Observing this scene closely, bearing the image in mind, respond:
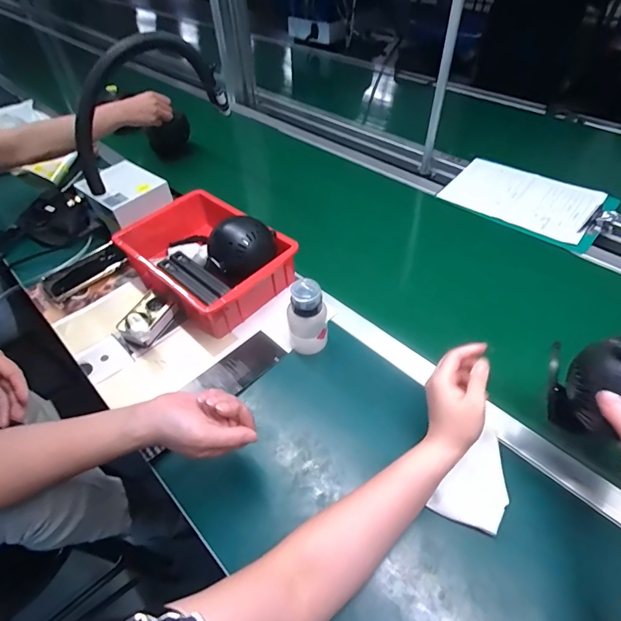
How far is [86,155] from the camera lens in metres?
0.685

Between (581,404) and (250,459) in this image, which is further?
(250,459)

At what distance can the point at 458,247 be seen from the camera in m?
1.283

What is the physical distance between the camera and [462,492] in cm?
45.9

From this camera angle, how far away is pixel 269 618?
31.5cm

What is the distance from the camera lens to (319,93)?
1.602m

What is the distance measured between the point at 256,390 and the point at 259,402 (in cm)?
1.9

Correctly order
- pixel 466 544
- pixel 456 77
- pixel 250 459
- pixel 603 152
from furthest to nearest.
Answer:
pixel 456 77
pixel 603 152
pixel 250 459
pixel 466 544

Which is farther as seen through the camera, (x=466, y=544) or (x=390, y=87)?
(x=390, y=87)

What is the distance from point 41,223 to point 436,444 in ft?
2.722

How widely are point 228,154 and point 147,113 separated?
0.405m

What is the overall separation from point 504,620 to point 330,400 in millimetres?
301

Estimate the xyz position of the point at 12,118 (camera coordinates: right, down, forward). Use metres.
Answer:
(-0.784, -0.506, 1.020)

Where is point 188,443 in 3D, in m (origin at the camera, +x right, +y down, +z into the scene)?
(-0.124, 0.134, 0.390)

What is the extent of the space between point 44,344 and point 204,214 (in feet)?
2.030

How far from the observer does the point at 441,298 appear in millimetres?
1378

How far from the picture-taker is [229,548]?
1.464 ft

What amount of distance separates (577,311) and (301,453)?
61.3cm

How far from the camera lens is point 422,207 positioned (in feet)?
4.335

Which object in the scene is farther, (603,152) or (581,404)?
(603,152)

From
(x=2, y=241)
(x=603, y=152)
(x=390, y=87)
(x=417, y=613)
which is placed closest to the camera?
(x=417, y=613)

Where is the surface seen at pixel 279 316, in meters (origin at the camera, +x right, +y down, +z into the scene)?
(-0.053, 0.010, 0.657)

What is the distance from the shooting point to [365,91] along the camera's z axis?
177.9 centimetres
